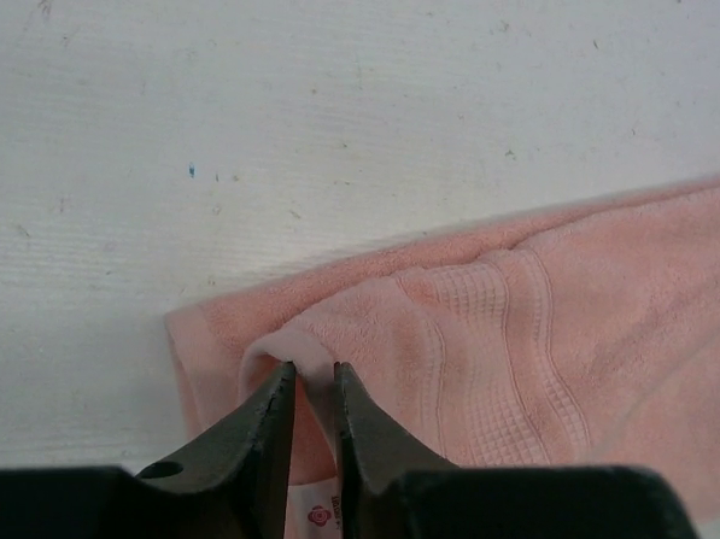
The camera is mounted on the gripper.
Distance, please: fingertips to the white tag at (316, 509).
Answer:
7.2cm
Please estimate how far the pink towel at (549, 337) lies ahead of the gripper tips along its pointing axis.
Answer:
4.6cm
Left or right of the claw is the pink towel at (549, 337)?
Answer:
Right
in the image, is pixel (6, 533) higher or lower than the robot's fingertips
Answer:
Lower
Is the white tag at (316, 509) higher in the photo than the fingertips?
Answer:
No
